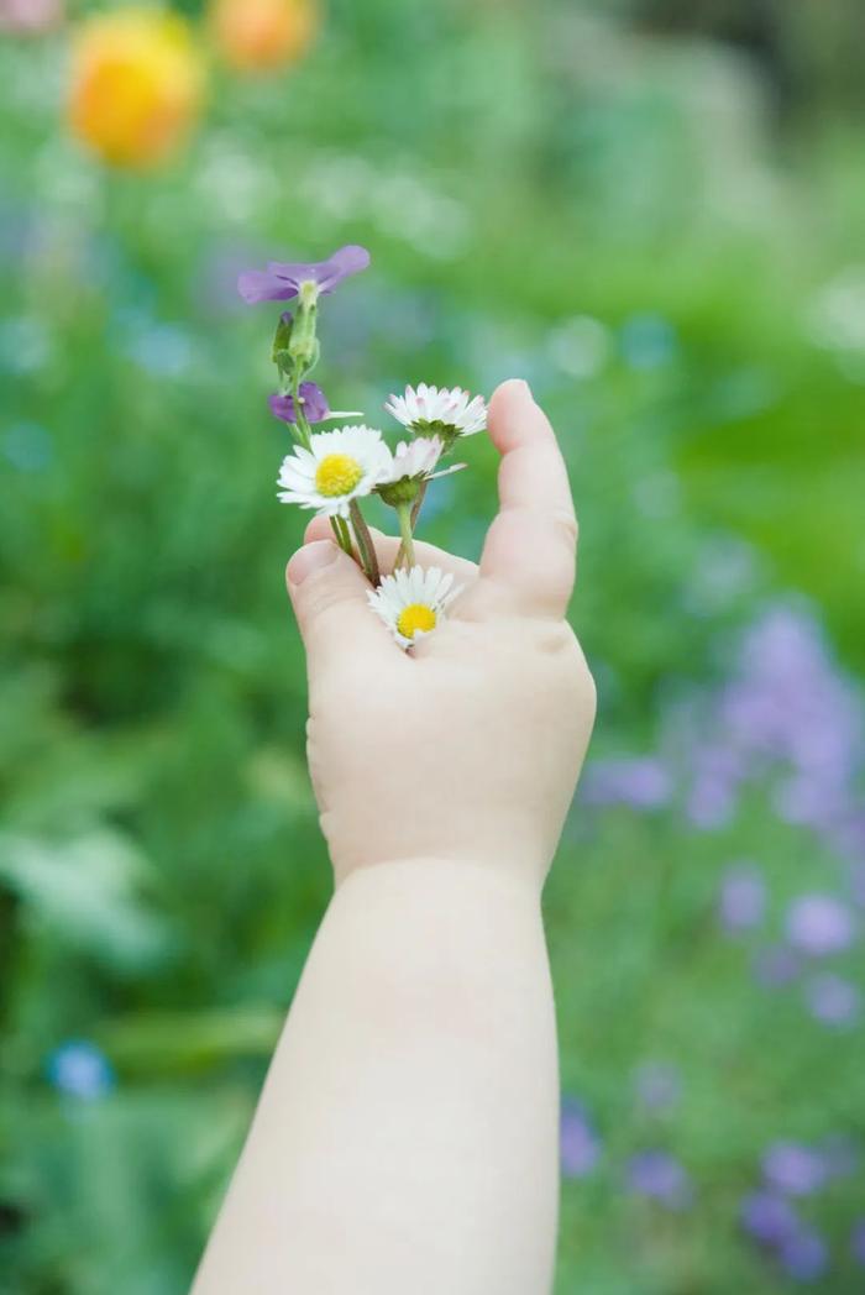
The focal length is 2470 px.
Comparing the bouquet of wildflowers and the purple flower @ (x=300, y=273), the one that measures more along its longest axis is the bouquet of wildflowers.
The real width of the bouquet of wildflowers is roughly 0.042 m.
From the viewpoint of this photo, the purple flower @ (x=300, y=273) is 0.479 m away.
